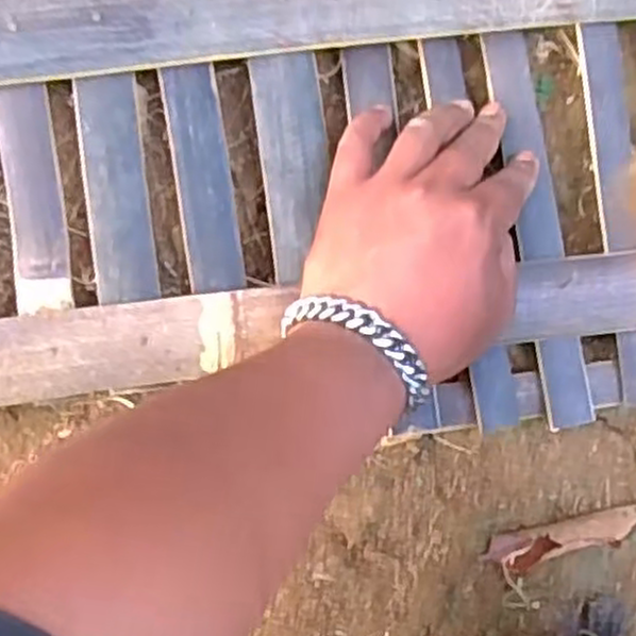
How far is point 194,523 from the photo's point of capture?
219 mm

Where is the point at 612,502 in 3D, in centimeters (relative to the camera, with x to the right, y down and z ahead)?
(16.7, 10.4, 45.9)

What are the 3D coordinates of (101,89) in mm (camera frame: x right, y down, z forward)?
(-106, -113, 408)

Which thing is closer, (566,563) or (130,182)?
(130,182)

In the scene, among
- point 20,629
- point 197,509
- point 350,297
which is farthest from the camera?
point 350,297

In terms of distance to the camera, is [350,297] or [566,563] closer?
[350,297]

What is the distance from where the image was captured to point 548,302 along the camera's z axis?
1.362ft

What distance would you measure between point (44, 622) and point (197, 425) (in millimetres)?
85

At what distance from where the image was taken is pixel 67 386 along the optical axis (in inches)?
15.86

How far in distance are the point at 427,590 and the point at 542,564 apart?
0.221 feet

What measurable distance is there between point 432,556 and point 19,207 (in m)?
0.278

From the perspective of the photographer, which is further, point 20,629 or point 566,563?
point 566,563

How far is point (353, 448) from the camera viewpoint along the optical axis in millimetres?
317

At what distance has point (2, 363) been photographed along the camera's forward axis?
1.300 ft

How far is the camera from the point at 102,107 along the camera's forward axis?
40.9 cm

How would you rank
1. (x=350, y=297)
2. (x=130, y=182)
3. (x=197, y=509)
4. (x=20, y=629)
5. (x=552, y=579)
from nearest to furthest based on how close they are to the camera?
(x=20, y=629) < (x=197, y=509) < (x=350, y=297) < (x=130, y=182) < (x=552, y=579)

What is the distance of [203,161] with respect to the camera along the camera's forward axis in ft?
1.353

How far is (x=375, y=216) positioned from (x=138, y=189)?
0.403 ft

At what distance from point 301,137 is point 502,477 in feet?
0.695

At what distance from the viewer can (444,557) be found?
0.445 m

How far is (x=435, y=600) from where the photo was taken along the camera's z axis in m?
0.444

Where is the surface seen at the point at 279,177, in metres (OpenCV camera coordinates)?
(-0.019, -0.071, 0.415)

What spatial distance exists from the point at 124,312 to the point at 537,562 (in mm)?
259
